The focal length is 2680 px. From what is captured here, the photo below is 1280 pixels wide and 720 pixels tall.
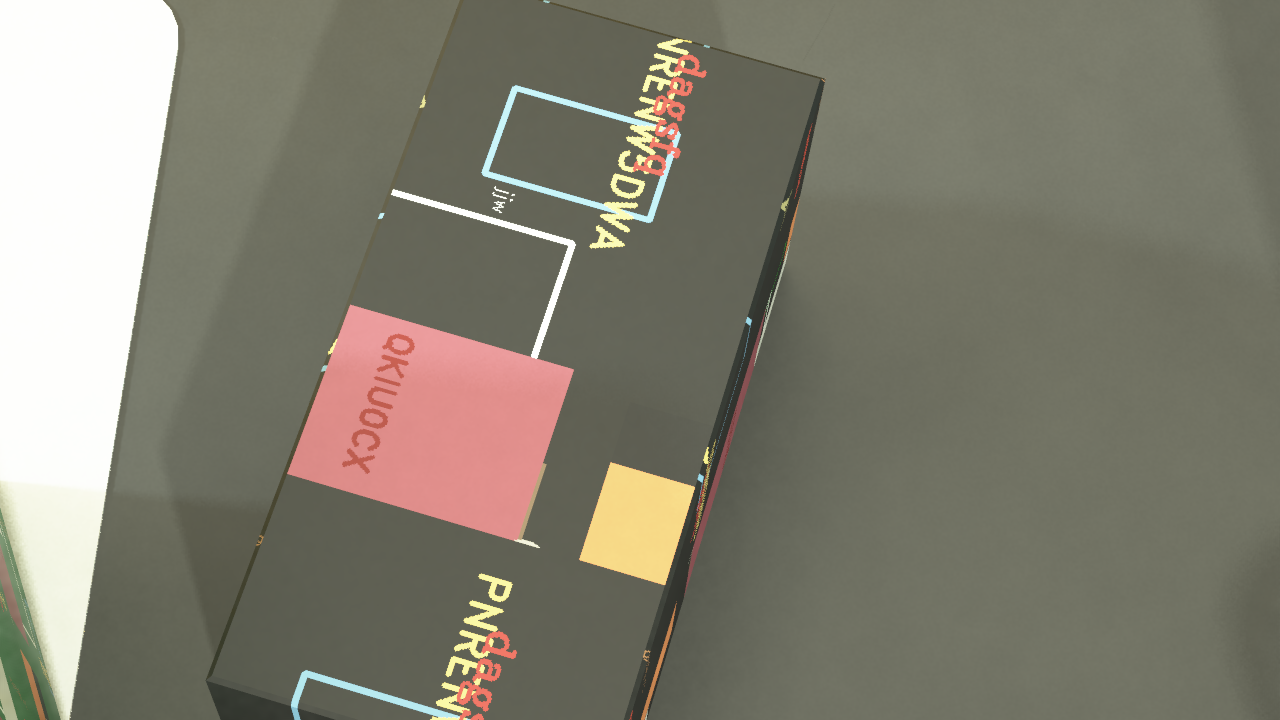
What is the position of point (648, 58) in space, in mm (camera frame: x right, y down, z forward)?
(1, -50, 447)

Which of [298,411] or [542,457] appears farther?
[298,411]

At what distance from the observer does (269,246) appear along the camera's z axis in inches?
20.16

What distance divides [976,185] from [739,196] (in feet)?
0.326

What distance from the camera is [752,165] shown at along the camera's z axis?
0.440m

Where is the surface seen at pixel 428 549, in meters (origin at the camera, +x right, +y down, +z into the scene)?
(-0.033, 0.029, 0.412)

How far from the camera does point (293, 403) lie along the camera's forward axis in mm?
500

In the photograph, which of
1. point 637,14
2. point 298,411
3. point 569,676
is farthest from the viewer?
point 637,14

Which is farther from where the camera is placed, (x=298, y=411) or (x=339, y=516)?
(x=298, y=411)

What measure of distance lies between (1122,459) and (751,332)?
9.6cm

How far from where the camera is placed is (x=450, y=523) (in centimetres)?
41.4

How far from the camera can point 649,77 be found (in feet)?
1.462

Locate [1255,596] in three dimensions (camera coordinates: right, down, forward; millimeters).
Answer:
(113, 43, 493)

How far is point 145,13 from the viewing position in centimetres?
53.0

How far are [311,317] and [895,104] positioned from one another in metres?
0.123

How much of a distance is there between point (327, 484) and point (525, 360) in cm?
3.7

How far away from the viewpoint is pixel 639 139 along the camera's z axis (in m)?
0.441

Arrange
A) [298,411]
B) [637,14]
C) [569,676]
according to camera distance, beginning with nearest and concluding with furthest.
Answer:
[569,676]
[298,411]
[637,14]

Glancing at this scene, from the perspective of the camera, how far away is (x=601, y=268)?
43.2 centimetres

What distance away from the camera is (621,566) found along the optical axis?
412 millimetres

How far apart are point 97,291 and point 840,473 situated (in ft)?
0.472
